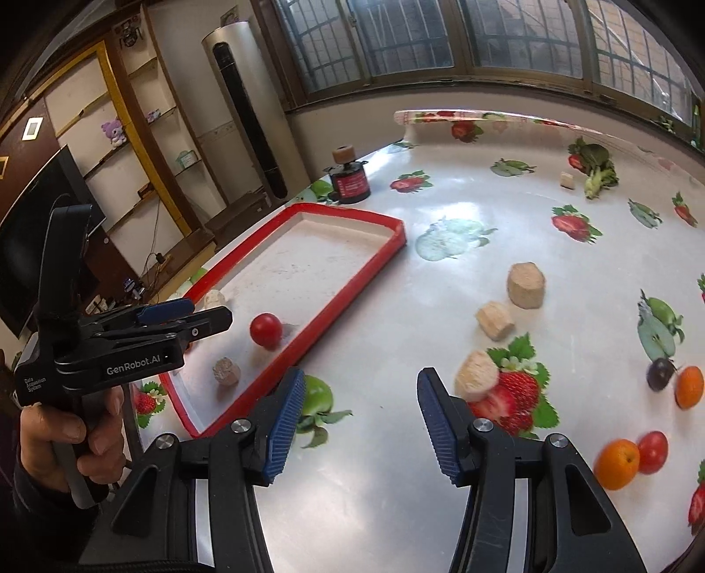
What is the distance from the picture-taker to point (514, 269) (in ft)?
0.671

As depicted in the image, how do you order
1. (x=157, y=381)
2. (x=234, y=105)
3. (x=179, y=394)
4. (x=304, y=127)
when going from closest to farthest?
1. (x=179, y=394)
2. (x=157, y=381)
3. (x=234, y=105)
4. (x=304, y=127)

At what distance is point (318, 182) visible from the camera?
452mm

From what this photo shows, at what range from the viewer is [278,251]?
36.9cm

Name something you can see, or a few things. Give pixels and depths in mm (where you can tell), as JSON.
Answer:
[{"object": "green vegetable", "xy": [597, 169]}, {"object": "tray", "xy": [353, 286], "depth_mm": 250}, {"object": "red tomato", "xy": [653, 452]}, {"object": "dark plum", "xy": [660, 373]}, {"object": "fruit-print table", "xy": [397, 485], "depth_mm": 148}]

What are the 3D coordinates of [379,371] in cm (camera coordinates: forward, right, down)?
(21.0, 1.6, 5.4)

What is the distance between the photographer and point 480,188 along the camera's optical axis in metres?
0.360

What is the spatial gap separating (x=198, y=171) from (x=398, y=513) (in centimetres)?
223.6

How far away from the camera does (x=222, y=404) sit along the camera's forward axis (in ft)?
0.722

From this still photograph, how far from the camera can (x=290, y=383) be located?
0.341ft

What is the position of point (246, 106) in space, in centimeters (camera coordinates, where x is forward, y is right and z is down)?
(135.4, -76.5, -133.5)

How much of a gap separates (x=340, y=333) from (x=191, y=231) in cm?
208.1

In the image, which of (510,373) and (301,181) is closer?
(510,373)

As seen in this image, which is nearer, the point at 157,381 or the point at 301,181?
the point at 157,381

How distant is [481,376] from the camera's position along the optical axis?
0.155m

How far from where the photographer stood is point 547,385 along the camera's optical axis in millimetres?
161

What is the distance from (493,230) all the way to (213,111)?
89.01 inches

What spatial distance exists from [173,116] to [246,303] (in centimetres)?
207.2
